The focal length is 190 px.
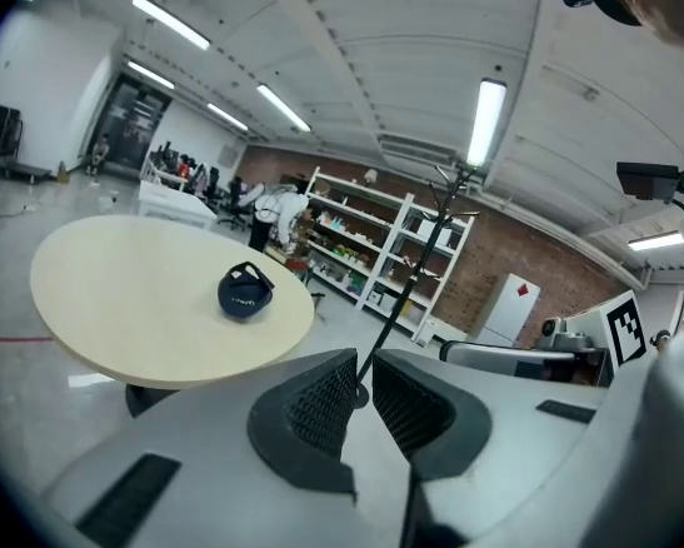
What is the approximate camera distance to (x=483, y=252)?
2664 millimetres

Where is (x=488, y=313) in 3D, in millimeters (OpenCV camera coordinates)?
(2096, 618, 2262)

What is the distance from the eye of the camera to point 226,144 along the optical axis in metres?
4.711

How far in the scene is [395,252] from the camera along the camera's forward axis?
327.2cm

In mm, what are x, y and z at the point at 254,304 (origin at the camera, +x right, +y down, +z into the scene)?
(-249, 89, 520)

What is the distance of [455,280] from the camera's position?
2893 millimetres

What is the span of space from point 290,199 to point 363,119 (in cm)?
165.7

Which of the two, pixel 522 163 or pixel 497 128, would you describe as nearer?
pixel 497 128

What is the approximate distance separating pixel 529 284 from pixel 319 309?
291.1 cm

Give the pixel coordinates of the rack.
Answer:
(417, 259)

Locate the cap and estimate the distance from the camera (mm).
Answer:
(245, 292), 577 mm

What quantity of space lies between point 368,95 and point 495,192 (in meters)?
2.641

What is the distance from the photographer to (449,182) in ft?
3.280

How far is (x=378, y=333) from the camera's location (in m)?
2.492

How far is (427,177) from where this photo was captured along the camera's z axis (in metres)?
2.916

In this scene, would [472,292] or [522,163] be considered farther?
[472,292]

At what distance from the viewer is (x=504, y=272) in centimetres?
249.6

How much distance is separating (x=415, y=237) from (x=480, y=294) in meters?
1.542

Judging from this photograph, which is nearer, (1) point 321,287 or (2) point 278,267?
(2) point 278,267
